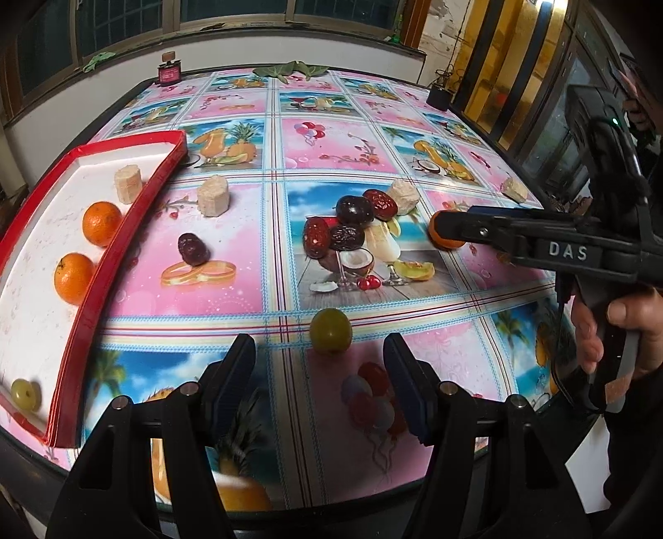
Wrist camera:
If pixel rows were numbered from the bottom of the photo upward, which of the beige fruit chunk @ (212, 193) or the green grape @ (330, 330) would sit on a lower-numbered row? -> The green grape
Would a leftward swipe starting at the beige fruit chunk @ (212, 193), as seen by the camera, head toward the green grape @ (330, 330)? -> No
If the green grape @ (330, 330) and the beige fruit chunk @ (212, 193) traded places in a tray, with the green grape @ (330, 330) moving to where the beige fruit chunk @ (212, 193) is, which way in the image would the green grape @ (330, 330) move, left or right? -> Left
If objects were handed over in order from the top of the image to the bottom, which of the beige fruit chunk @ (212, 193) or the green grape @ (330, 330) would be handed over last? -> The green grape
